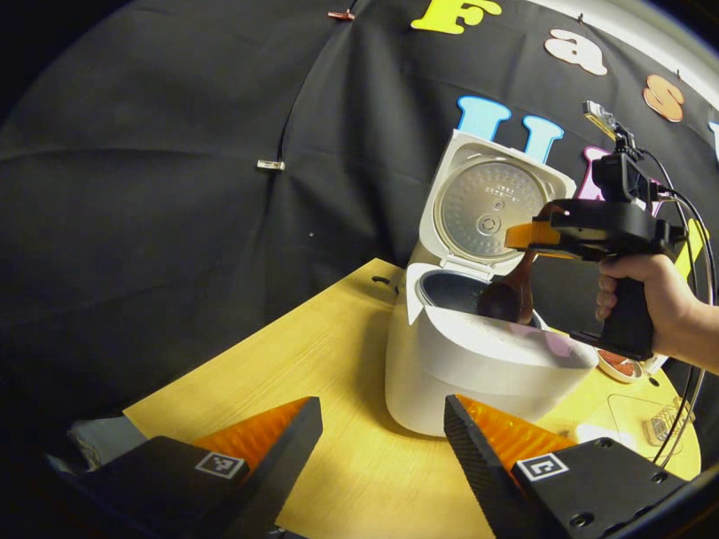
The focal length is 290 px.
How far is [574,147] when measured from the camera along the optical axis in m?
0.592

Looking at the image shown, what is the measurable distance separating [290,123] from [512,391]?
36.55 inches

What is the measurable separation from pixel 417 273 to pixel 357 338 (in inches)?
6.37

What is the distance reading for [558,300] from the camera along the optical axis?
2.436 ft

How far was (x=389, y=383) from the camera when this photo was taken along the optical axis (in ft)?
1.026

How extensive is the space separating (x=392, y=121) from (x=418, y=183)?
9.54 inches

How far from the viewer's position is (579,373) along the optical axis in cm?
21.3

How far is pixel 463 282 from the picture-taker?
0.469 meters

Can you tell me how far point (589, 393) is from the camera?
1.346 ft

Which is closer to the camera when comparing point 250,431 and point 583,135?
point 250,431

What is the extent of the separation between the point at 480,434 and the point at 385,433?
24.7 centimetres

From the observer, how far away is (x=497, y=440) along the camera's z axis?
3.37 inches

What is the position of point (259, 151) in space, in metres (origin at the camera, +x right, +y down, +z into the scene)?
(-0.301, -0.394, 0.734)

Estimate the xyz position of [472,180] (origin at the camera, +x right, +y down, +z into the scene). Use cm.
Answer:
(18.1, -16.5, 41.1)

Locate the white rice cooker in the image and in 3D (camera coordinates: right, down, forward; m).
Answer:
[476,363], at (0.101, 0.094, 0.221)

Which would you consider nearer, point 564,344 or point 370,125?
point 564,344

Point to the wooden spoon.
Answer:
[512, 292]

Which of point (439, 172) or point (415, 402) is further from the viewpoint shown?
point (439, 172)

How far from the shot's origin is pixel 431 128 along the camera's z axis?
28.93 inches
